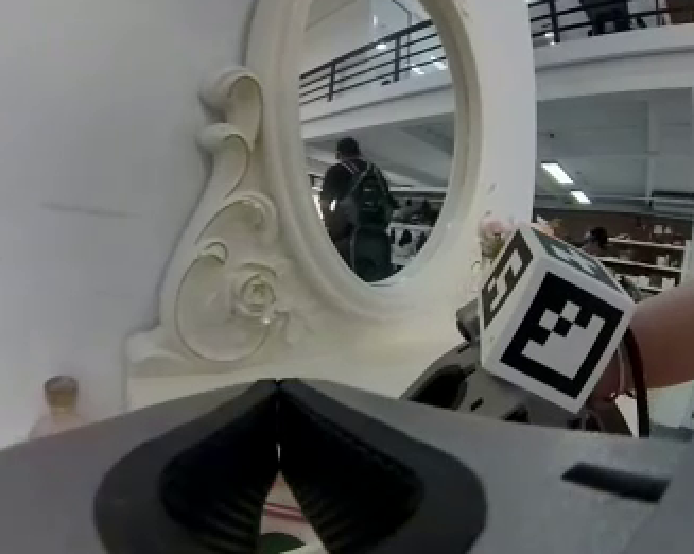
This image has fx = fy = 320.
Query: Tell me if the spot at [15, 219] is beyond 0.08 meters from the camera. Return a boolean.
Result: True
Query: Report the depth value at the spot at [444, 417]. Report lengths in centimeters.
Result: Roughly 8.5 centimeters
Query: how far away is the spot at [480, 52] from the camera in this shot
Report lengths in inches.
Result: Roughly 23.6 inches
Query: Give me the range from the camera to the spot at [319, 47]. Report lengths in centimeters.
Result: Roughly 36.1 centimeters
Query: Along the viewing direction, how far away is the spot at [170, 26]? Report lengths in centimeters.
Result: Roughly 24.1 centimeters
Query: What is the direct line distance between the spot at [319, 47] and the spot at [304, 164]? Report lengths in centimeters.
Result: Roughly 17.9 centimeters
